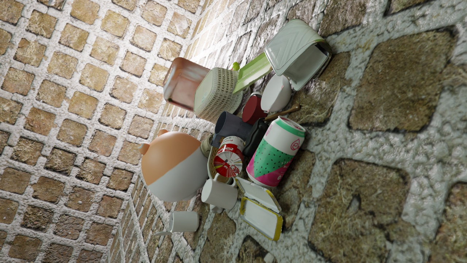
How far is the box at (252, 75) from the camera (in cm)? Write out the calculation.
Edge pixels: (232, 92), (271, 65)
True span ≈ 16.6 cm
Apparent span = √((271 − 232)² + (92 − 65)²) = 47 px
Focal length ≈ 330 px
Distance from the camera = focal length × true span ÷ apparent span = 330 × 16.6 ÷ 47 = 116.6 cm
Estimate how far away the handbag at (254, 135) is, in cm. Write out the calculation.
Edge pixels: (264, 118), (244, 156)
True span ≈ 12.8 cm
Apparent span = √((264 − 244)² + (156 − 118)²) = 43 px
Distance from the camera = focal length × true span ÷ apparent span = 330 × 12.8 ÷ 43 = 98.2 cm
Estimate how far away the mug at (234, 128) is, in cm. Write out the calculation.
Edge pixels: (231, 113), (217, 148)
True span ≈ 12.2 cm
Apparent span = √((231 − 217)² + (148 − 113)²) = 38 px
Distance from the camera = focal length × true span ÷ apparent span = 330 × 12.2 ÷ 38 = 105.9 cm
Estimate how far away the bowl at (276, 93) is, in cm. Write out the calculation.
Edge pixels: (276, 74), (276, 111)
True span ≈ 10.8 cm
Apparent span = 111 − 74 = 37 px
Distance from the camera = focal length × true span ÷ apparent span = 330 × 10.8 ÷ 37 = 96.3 cm
